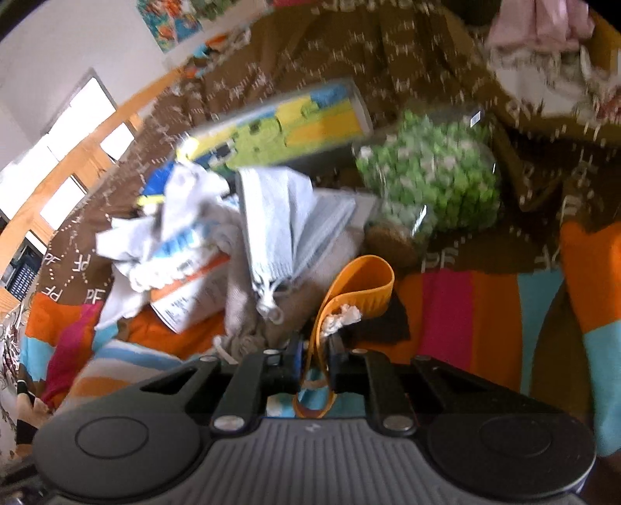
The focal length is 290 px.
What's the distance between the spot at pixel (x=183, y=249) and the spot at pixel (x=122, y=420) (metres)? I'd say 0.201 meters.
In this picture, how far from the camera is the spot at pixel (x=104, y=220) (metres)? Somewhere near 0.365 meters.
From where the camera is, is the spot at pixel (x=354, y=210) the more distant one compared to the spot at pixel (x=103, y=128)? Answer yes or no. no
From this vantage point, how far off is the spot at pixel (x=397, y=229) (metres)? Somewhere near 0.208 meters.
checking depth order, the spot at pixel (x=159, y=150) or the spot at pixel (x=183, y=249) nearer the camera? Looks like the spot at pixel (x=183, y=249).
Give the depth of the spot at pixel (x=122, y=420) relative to the camera. (in metres) Somewhere near 0.047 meters.
